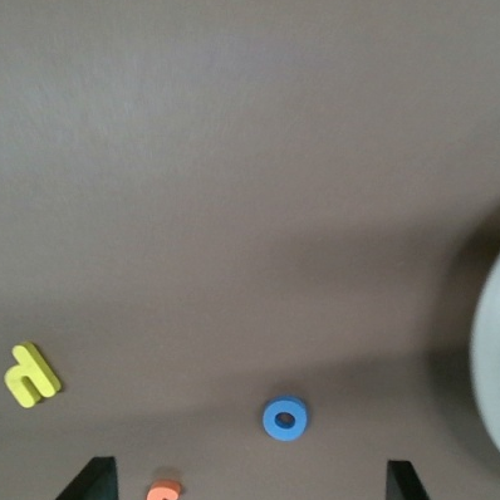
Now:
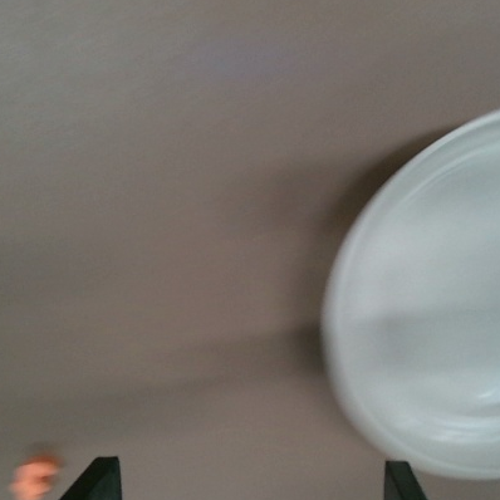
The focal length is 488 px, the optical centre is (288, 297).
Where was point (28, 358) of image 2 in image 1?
[162, 381]
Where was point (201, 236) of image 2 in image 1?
[339, 263]
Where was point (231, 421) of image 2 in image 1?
[354, 449]
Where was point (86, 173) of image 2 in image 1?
[235, 204]
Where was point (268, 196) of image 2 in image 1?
[405, 225]
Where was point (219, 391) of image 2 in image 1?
[344, 418]
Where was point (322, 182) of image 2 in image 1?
[458, 211]
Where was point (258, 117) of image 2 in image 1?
[400, 151]
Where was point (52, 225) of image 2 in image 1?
[199, 252]
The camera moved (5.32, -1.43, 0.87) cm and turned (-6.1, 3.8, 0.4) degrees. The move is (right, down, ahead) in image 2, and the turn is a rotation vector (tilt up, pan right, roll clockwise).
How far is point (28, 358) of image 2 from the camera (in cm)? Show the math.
In image 1: (162, 381)
Lens distortion: small
Corrected for the turn = (162, 381) rotated by (6.1, -3.8, -0.4) degrees = (129, 330)
Parallax in x = 129 - 28 = 101 px
Pixels from centre = 129 - 288 = -159 px
Depth = (focal length * move right - pixels from centre * move ahead) / parallax = (488 * 5.32 - (-159) * 0.87) / 101 = (2596.16 - (-138.33)) / 101 = 2734.49 / 101 = 27.1 cm
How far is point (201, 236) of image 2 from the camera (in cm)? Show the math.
In image 1: (339, 263)
Lens distortion: small
Corrected for the turn = (339, 263) rotated by (6.1, -3.8, -0.4) degrees = (306, 210)
Parallax in x = 306 - 201 = 105 px
Pixels from centre = 306 - 288 = 18 px
Depth = (focal length * move right - pixels from centre * move ahead) / parallax = (488 * 5.32 - 18 * 0.87) / 105 = (2596.16 - 15.66) / 105 = 2580.5 / 105 = 24.6 cm
